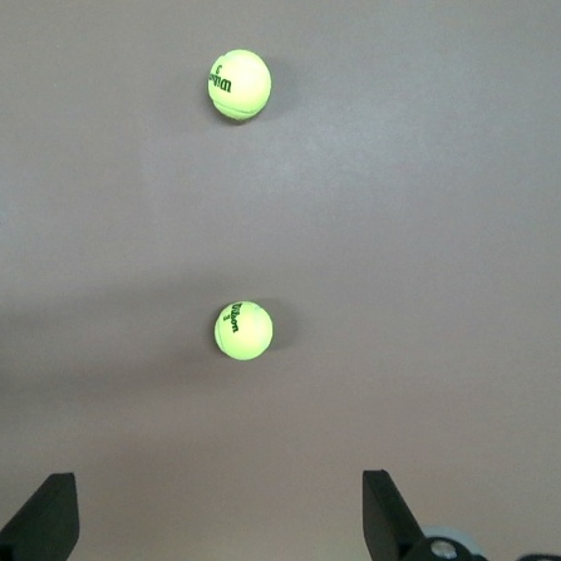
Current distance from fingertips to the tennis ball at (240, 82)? Approx. 17.5 in
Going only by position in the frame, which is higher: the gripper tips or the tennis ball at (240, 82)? The tennis ball at (240, 82)
